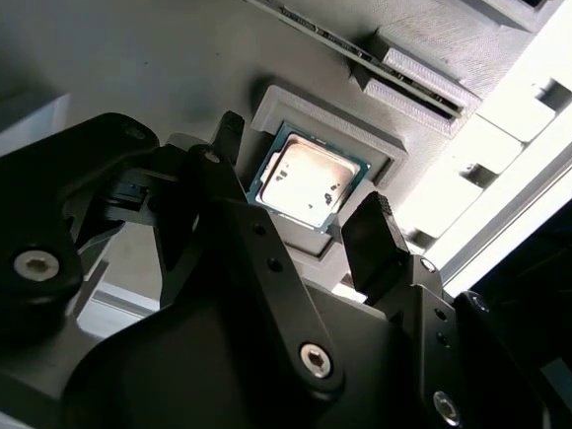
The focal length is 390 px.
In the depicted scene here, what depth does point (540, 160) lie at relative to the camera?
169 mm

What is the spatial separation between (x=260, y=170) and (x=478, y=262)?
12.5 centimetres

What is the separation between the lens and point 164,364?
0.060 metres

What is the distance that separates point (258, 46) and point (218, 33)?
15 millimetres

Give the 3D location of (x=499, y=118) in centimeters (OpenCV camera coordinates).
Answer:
(8.6, -3.9, 15.9)

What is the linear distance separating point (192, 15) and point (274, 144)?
2.07 inches

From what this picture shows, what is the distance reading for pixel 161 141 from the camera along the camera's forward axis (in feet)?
0.522

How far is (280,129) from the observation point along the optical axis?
14.3cm

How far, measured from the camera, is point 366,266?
0.136 meters

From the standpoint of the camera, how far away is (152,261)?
0.641 feet

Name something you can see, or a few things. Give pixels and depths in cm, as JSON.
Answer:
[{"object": "cpu", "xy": [306, 176], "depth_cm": 15.1}]

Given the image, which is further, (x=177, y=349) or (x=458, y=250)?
(x=458, y=250)

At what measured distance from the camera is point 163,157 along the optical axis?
4.24 inches

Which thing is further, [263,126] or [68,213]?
[263,126]

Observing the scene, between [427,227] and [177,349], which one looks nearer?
[177,349]

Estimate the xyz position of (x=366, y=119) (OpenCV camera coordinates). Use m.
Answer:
(0.031, -0.037, 0.153)

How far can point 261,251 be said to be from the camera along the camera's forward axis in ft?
0.270

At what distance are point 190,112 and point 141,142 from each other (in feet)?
0.180
